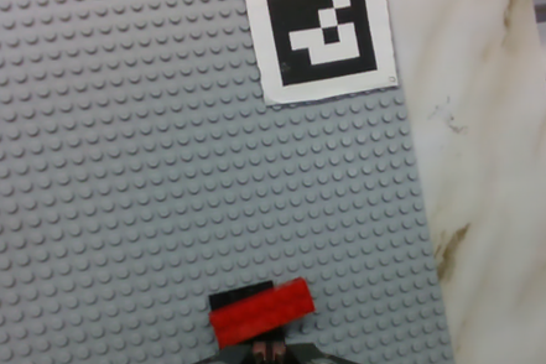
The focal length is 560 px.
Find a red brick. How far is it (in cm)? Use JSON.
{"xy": [263, 313], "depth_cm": 26.2}
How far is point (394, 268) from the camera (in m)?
0.291
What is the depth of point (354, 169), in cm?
28.6
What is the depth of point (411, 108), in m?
0.293
